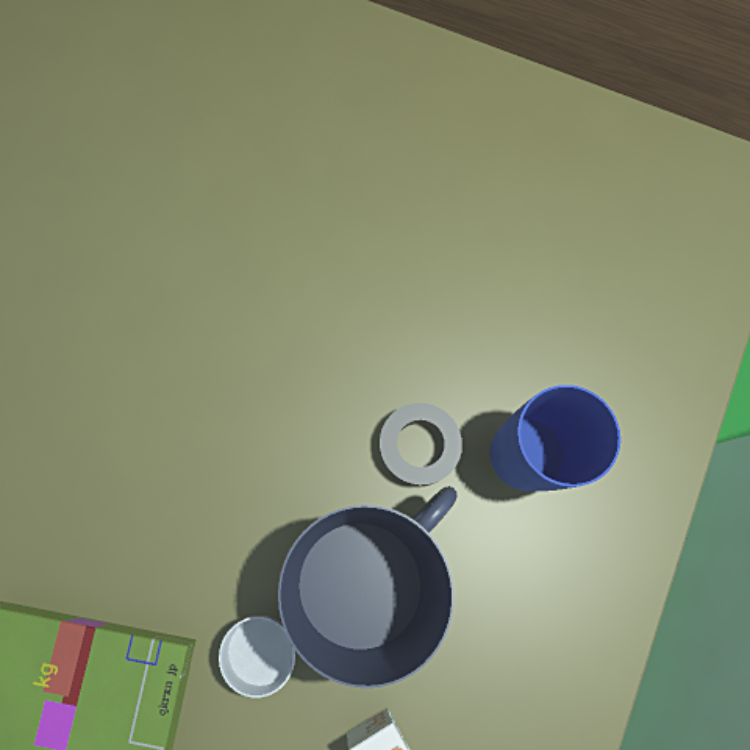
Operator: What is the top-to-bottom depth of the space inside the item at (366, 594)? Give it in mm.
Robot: 86
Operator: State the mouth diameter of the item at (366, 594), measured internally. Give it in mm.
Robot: 93
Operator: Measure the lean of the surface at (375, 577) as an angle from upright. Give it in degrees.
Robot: 90
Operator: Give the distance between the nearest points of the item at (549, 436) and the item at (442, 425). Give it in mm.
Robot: 21
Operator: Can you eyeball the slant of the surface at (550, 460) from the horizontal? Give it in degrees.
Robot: 0
